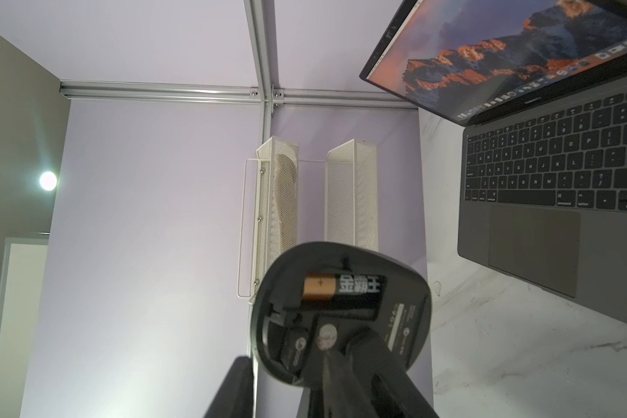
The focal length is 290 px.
Measured sideways from the fingers, the position of the laptop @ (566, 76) is 29.2 centimetres right.
In the wrist camera frame, the gripper points at the laptop by going up.
